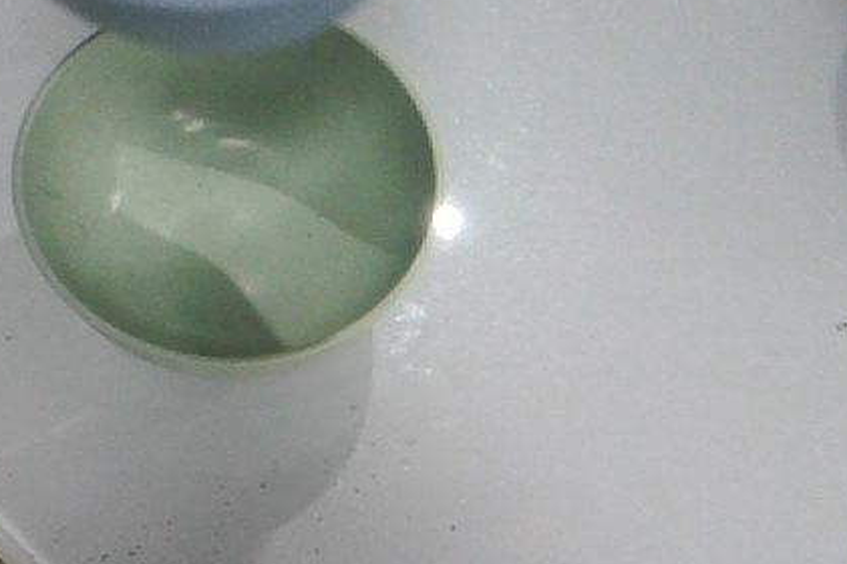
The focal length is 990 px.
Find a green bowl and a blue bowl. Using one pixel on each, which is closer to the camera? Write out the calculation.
Green bowl: pixel (226, 208), depth ≈ 35.3 cm
Blue bowl: pixel (236, 5), depth ≈ 21.0 cm
Compare the depths: 21.0 < 35.3
Answer: blue bowl
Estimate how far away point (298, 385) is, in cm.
34.7
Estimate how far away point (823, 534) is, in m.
0.34
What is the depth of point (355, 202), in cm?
34.2
